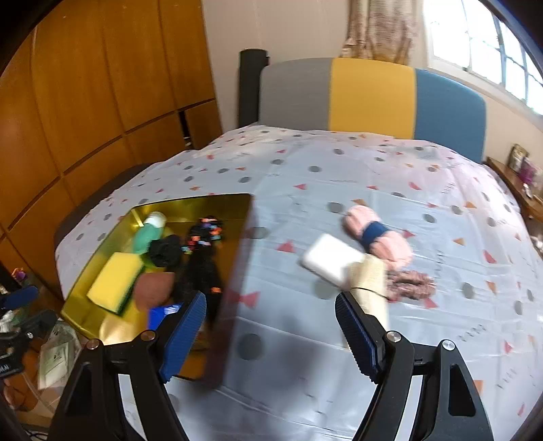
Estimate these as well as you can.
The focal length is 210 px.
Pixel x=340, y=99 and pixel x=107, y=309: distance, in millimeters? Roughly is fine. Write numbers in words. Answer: One thousand thirty-eight millimetres.
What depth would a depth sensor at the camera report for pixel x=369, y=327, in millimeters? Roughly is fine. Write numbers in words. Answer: Seventy-seven millimetres.
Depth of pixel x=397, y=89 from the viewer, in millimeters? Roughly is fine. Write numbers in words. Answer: Five hundred eighty millimetres.
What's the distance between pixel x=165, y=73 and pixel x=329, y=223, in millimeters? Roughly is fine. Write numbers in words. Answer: One thousand two hundred sixty-four millimetres.
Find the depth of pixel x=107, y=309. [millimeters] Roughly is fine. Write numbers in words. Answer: Two hundred forty-five millimetres.
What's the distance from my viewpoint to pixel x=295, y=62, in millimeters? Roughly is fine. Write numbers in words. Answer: Seven hundred fifty millimetres.
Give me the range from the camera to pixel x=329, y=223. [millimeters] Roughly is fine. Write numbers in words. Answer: Three hundred thirty-nine millimetres.
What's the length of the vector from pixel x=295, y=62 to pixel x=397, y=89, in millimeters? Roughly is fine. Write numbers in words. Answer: Four hundred ninety-nine millimetres.
